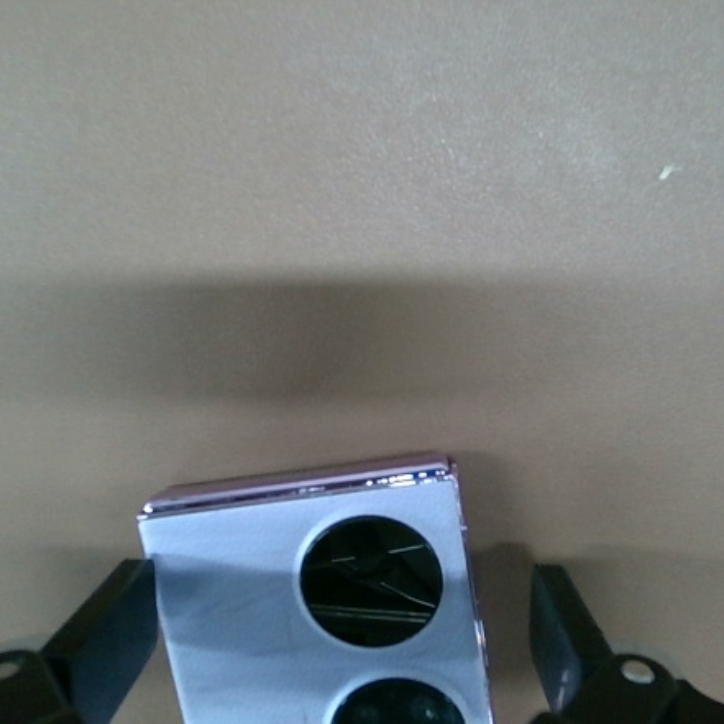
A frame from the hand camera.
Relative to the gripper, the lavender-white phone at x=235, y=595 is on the left.
